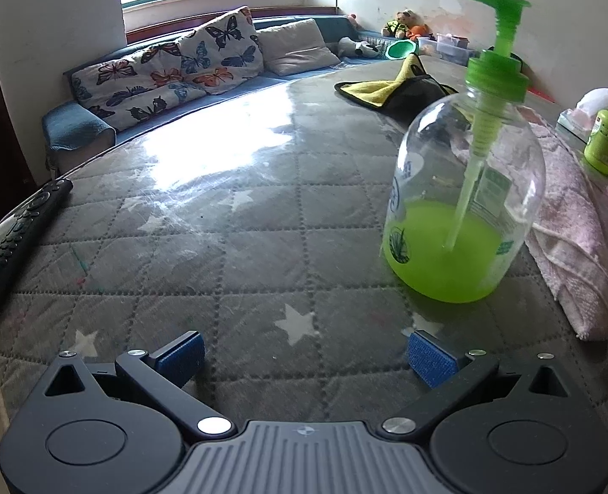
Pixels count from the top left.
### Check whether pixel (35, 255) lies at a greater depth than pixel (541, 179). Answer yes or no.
Yes

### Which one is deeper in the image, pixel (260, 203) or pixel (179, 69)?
Pixel (179, 69)

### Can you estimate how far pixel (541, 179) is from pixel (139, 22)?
257.6 cm

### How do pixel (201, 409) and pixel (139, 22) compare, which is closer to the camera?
Pixel (201, 409)

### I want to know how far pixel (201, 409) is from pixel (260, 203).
18.9 cm

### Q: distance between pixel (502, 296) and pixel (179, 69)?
176.7 cm

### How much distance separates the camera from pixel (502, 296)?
17.4 cm

